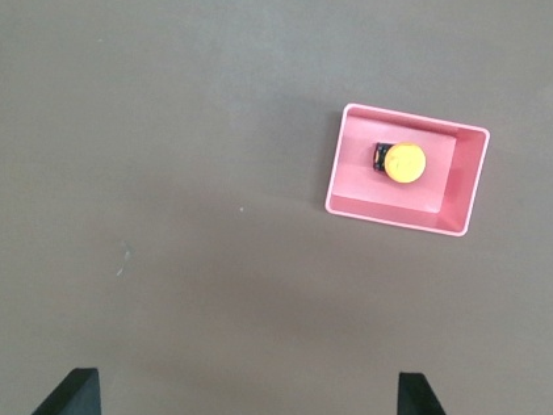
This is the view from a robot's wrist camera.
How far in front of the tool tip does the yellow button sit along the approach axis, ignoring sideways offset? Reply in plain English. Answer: 32.0 cm from the fingertips.
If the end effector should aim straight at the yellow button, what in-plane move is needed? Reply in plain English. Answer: Shift it 12.4 cm to the right and 5.6 cm up.
